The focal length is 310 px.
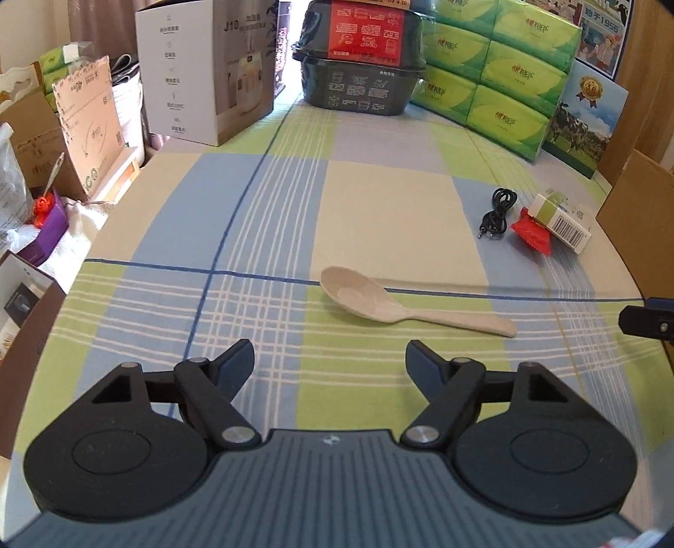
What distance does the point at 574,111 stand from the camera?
38.0 centimetres

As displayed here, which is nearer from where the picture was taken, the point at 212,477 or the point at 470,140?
the point at 212,477

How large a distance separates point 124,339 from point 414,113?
0.511 metres

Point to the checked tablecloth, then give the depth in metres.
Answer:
[379,211], 0.281 metres

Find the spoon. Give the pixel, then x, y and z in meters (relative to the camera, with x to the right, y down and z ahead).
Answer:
[383, 307], at (0.035, 0.027, 0.210)

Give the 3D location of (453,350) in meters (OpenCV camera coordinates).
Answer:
(0.082, 0.055, 0.194)

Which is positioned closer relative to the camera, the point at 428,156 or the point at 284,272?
the point at 284,272

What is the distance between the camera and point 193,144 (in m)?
0.336

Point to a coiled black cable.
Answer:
(497, 213)

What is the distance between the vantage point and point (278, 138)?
35.9cm

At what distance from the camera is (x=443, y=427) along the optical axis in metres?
0.062

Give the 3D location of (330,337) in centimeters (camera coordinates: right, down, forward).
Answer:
(-0.1, 4.3, 19.4)

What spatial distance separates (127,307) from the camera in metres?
0.188

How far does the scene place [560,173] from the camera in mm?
413

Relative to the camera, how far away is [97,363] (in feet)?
0.516

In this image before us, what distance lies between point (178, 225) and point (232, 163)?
0.343 ft

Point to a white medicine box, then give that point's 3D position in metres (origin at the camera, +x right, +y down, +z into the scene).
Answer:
(560, 221), at (0.220, -0.044, 0.239)

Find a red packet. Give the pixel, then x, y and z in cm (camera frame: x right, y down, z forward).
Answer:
(532, 234), at (18.9, -3.2, 25.0)

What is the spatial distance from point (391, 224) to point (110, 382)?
242 mm

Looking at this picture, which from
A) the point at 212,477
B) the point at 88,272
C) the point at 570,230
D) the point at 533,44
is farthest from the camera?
the point at 533,44

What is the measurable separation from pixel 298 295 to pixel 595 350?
0.261 m

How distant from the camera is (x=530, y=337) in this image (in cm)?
20.4
